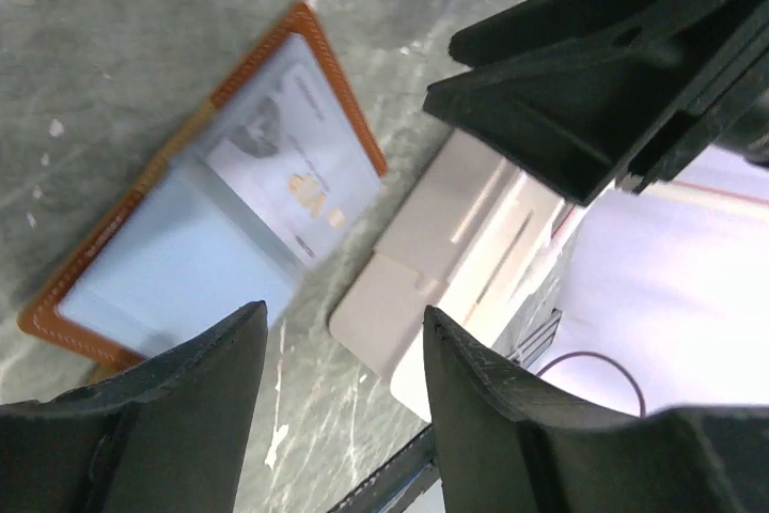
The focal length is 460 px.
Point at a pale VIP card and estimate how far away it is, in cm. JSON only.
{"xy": [286, 157], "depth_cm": 19.3}
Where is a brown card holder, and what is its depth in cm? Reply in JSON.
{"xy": [42, 323], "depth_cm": 14.9}
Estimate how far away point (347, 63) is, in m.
0.220
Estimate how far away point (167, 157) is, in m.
0.166
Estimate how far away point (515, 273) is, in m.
0.339
